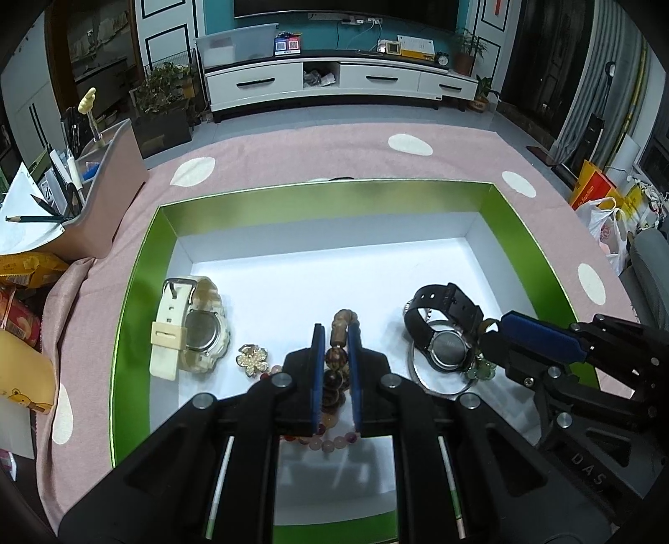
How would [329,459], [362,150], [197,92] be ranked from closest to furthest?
1. [329,459]
2. [362,150]
3. [197,92]

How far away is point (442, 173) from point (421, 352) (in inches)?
10.01

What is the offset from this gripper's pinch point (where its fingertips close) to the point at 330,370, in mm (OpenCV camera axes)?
(-2, 17, -12)

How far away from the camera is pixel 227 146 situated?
327mm

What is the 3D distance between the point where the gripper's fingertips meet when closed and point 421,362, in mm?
82

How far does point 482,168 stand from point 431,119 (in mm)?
1532

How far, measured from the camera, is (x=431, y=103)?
5.358ft

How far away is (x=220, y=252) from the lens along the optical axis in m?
0.205

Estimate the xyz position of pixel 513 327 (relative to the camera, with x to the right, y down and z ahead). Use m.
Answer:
(0.101, 0.035, 0.117)

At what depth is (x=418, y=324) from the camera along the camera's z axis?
16.1cm

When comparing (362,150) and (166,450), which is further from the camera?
(362,150)

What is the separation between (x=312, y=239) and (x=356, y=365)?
136mm

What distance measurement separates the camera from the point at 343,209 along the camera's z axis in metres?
0.189

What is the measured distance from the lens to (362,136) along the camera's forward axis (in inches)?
14.23

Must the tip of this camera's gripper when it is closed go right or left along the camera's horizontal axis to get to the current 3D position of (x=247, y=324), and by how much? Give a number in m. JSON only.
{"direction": "left", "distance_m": 0.065}

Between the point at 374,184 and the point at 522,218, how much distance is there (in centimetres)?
25.0

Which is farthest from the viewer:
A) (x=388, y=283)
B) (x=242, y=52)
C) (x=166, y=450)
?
(x=242, y=52)

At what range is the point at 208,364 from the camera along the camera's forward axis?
14.8 cm

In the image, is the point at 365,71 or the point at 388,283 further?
the point at 365,71

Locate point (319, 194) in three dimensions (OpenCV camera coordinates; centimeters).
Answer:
(-1.0, -4.9, 17.4)

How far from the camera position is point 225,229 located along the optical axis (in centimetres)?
18.6

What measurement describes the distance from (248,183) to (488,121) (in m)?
2.364

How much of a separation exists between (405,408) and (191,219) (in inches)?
7.15

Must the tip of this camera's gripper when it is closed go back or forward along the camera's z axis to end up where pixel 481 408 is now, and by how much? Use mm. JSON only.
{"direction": "back", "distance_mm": 71}

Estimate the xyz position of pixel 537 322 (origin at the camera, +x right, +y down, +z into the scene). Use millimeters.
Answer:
(113, 32, 108)

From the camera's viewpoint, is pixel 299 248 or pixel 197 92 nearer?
pixel 299 248

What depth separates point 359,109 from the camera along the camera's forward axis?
1.505m
